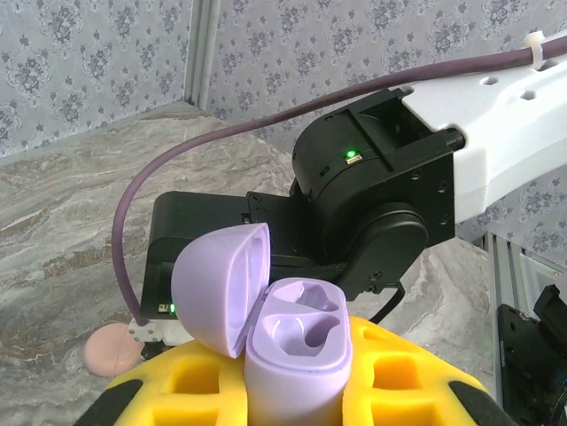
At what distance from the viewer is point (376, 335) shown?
0.257ft

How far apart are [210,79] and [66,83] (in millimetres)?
342

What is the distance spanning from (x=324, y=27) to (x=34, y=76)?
1.629 feet

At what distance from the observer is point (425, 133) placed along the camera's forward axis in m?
0.16

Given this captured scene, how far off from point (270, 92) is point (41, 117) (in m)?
0.44

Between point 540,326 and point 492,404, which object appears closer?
point 492,404

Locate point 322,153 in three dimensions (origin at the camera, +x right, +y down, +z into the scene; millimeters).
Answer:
(17, -30, 174)

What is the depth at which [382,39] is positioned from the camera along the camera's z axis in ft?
2.08

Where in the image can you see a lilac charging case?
[297, 355]

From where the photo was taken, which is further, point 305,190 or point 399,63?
point 399,63

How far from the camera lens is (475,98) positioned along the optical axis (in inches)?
6.28

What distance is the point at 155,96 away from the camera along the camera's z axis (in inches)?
29.40

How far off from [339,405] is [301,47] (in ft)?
2.43

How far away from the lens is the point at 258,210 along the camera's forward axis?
19.3 centimetres

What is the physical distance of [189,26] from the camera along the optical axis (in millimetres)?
745

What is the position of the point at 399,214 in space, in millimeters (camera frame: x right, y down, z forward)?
(48, 0, 150)

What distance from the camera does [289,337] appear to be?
0.07 m

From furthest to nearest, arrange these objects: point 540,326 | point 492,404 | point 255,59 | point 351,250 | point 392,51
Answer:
point 255,59 > point 392,51 > point 540,326 > point 351,250 > point 492,404
